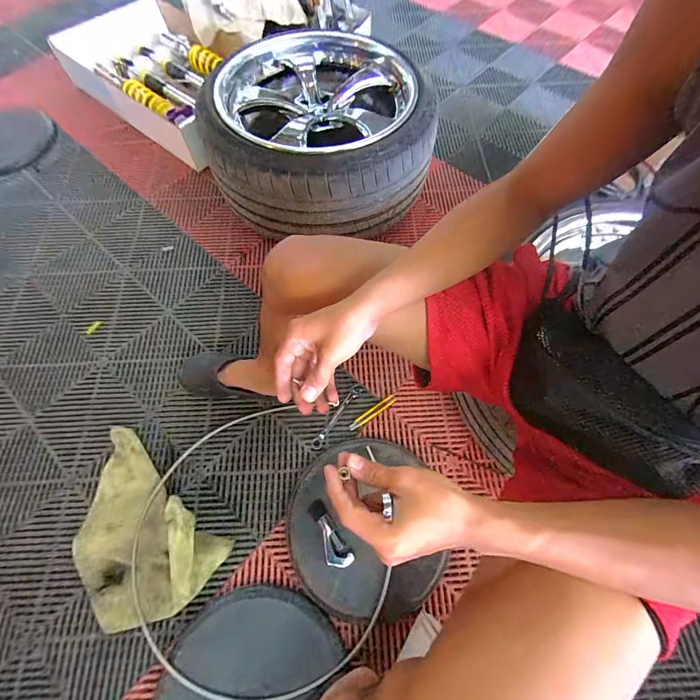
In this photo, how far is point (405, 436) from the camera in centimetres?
80.3

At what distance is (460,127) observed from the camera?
1.26 meters

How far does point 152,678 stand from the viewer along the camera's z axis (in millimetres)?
627

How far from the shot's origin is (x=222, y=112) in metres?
0.89

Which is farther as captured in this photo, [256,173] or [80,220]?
[80,220]

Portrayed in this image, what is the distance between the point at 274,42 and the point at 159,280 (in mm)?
755

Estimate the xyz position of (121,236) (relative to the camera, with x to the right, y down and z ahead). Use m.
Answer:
(-0.694, -0.344, 1.053)

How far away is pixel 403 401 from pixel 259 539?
43.1cm

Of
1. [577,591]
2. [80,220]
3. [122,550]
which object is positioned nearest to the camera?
[577,591]

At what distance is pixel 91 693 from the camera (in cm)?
62.6

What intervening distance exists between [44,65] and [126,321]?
1.00 metres

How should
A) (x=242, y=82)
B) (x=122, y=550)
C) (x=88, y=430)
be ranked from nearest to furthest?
(x=122, y=550), (x=88, y=430), (x=242, y=82)

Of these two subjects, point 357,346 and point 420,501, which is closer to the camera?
point 420,501

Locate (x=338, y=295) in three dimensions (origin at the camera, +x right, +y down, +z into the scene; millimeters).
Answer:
(-14, -65, 415)

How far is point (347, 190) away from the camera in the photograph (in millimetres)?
815

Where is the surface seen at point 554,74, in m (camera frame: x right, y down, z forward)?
(0.810, -1.088, 1.370)

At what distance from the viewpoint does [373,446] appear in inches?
30.45

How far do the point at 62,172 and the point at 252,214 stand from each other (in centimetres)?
74.9

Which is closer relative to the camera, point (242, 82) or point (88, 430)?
point (88, 430)

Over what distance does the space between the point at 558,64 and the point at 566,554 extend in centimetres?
183.8

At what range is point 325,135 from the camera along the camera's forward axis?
0.93 m

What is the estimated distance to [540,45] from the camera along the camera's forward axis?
4.970ft

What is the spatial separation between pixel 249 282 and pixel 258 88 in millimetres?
529
